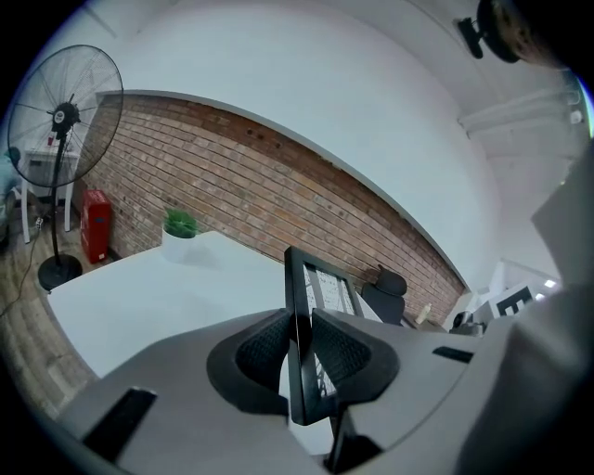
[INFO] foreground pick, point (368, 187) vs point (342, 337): point (342, 337)
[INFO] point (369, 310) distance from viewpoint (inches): 22.4
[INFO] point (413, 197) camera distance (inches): 29.0
